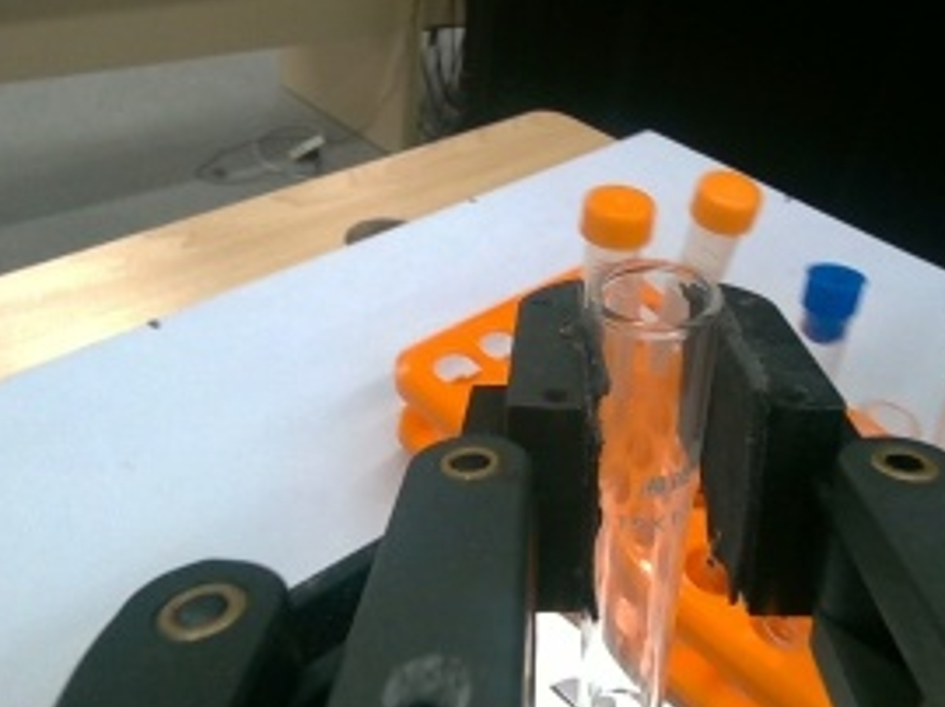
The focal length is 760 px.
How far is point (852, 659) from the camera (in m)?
0.075
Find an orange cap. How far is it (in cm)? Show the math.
Position in the image: (617, 218)
Edges: (582, 217), (652, 217)
Apparent span = 652 - 582 = 70 px
Real span ≈ 2.0 cm
Depth = focal length × real span / apparent span = 760 × 2.0 / 70 = 21.7 cm
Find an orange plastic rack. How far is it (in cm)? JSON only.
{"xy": [747, 687], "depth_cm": 20.4}
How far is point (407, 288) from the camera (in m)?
0.389
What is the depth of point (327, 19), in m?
1.636
